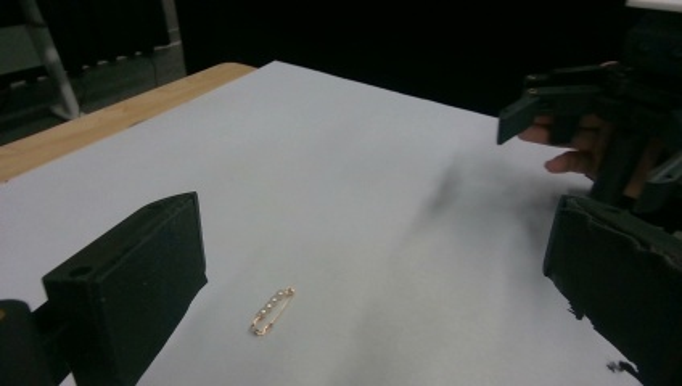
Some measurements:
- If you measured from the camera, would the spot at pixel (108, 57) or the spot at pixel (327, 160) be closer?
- The closer one is the spot at pixel (327, 160).
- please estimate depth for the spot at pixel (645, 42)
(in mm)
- I'd estimate 234 millimetres.
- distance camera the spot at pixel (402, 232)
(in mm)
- 288 millimetres or so.
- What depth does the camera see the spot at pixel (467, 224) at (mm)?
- About 304 millimetres.
